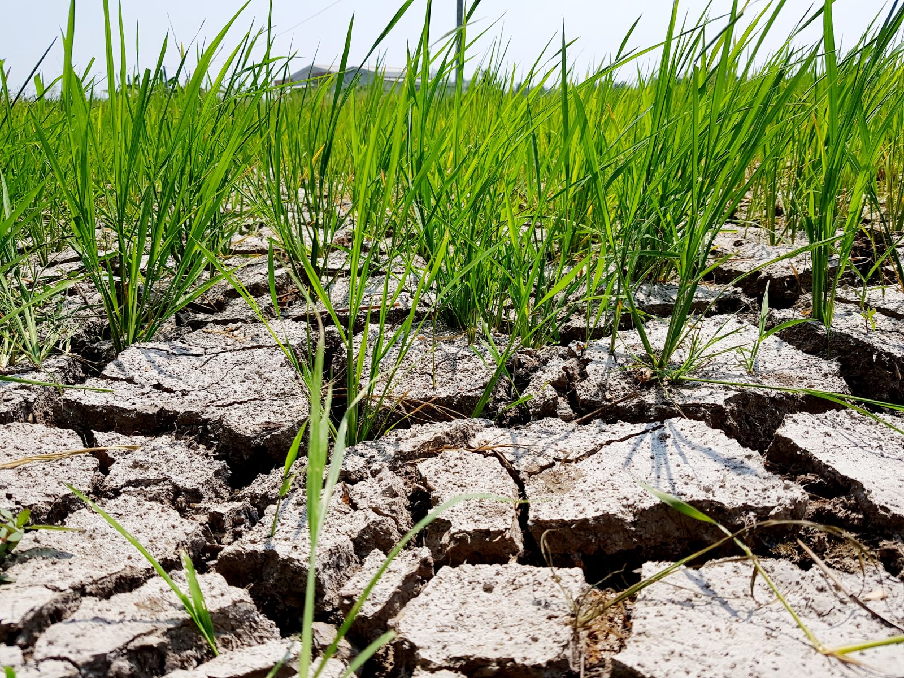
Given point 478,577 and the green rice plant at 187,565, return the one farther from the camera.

point 478,577

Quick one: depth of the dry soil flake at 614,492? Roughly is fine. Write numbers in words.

five hundred fifty-two millimetres

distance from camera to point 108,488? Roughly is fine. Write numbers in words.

five hundred sixty-two millimetres

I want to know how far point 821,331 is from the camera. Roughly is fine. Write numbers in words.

seven hundred forty-one millimetres

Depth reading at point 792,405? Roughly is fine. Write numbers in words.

six hundred fifty-three millimetres

